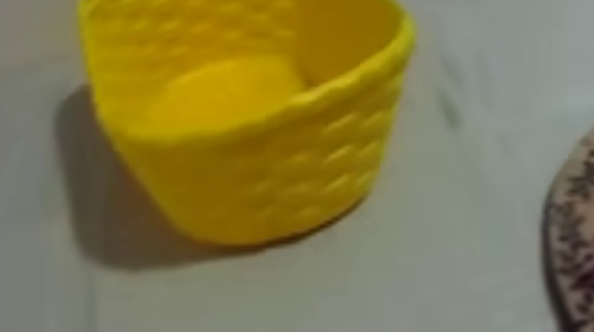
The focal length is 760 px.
Q1. Distance between the spot at pixel (148, 311) and the spot at pixel (374, 279) please
Report lengths in millimeters.
A1. 139 mm

Q2. Which of the spot at pixel (8, 211) and the spot at pixel (52, 52) is at the front, depth-wise?
A2. the spot at pixel (8, 211)

Q3. How far does the spot at pixel (374, 279) lie from the point of view of this shot, in millimeters?
A3. 454 mm

Q4. i need the depth for the spot at pixel (148, 311)
Report lengths in millimeters.
A4. 455 mm

Q5. Find the real distance, not the image one, between the spot at pixel (459, 42) and the spot at pixel (8, 211). Report lengths in millimeters.
A5. 386 mm

Q6. Estimate the camera's range to the spot at pixel (563, 327). Report lengths in millimeters.
A6. 409 mm

Q7. What's the distance to the spot at pixel (459, 42) from the camera position, in millimeters?
A7. 626 mm

